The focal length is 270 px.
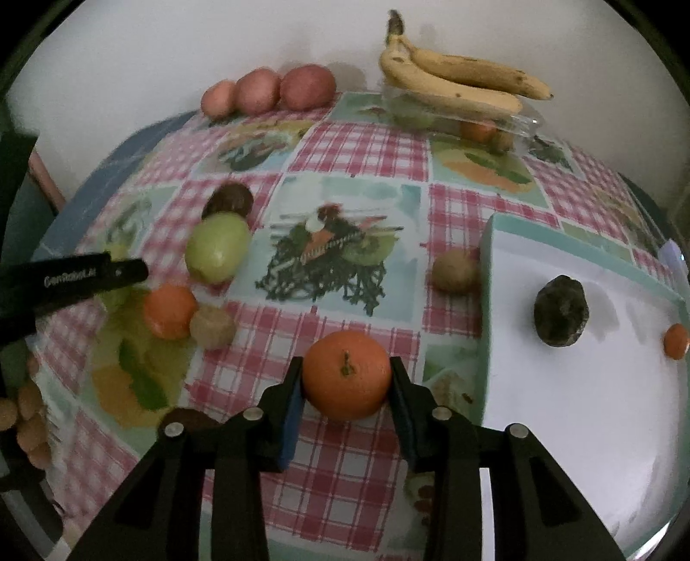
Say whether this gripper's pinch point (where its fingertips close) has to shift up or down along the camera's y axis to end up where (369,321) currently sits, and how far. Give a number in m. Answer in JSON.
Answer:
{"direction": "up", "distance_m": 0.022}

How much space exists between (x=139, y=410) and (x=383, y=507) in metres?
0.16

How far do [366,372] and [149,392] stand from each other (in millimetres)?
145

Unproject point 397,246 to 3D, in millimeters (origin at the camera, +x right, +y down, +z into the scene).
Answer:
(36, -33, 172)

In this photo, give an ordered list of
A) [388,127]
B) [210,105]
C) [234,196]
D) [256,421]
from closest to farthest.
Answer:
1. [256,421]
2. [234,196]
3. [388,127]
4. [210,105]

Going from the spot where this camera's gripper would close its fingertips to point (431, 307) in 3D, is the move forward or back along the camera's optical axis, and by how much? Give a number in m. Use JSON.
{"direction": "forward", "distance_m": 0.020}

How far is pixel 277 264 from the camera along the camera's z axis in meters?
0.17

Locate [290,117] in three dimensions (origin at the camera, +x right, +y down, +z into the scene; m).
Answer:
(-0.072, -0.243, 0.294)

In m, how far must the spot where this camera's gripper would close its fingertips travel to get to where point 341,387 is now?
0.04

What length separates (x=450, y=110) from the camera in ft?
0.66

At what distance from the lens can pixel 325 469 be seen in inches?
4.36

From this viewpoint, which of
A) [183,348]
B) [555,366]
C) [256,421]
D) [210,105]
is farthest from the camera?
[210,105]

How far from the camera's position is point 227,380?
0.443 feet

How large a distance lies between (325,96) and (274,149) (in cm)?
13.7

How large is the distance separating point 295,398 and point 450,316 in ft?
0.33

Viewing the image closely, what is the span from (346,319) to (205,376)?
0.09 meters

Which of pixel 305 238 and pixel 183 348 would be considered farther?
pixel 305 238

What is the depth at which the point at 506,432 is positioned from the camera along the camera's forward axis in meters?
0.07

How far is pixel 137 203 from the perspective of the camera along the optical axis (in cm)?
23.3

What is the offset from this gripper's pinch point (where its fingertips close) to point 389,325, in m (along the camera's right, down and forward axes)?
(0.024, -0.020, 0.017)

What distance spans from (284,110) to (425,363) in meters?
0.38

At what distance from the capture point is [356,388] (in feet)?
0.31

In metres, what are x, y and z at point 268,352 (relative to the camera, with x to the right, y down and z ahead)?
(-0.042, 0.032, 0.142)

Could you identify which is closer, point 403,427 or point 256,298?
point 403,427

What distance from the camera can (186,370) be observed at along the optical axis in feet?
0.46

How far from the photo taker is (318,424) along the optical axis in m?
0.12

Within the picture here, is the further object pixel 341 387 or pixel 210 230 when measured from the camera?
pixel 210 230
